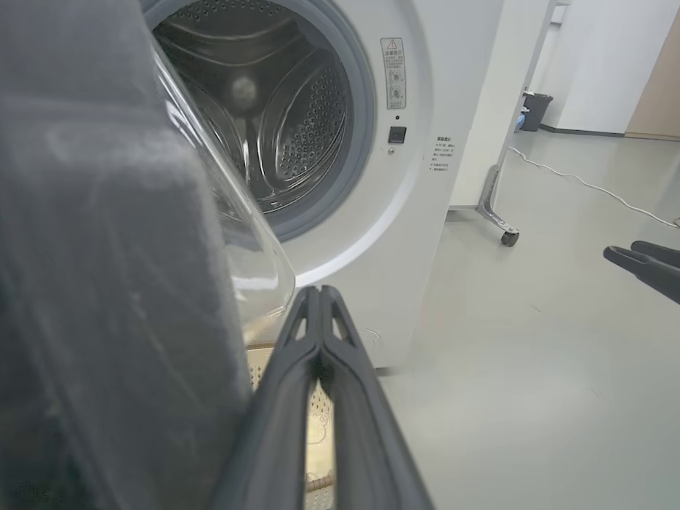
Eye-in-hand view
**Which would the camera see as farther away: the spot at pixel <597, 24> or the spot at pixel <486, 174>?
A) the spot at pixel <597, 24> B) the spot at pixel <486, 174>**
A

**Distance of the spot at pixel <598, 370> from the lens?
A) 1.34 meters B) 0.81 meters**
B

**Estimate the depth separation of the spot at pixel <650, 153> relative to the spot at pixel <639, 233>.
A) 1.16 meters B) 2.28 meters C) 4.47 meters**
A

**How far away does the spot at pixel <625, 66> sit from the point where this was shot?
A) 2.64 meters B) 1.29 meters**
A

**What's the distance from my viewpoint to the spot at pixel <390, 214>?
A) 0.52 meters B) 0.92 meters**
A

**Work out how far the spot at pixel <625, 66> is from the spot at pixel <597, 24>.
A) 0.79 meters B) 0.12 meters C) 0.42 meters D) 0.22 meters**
C

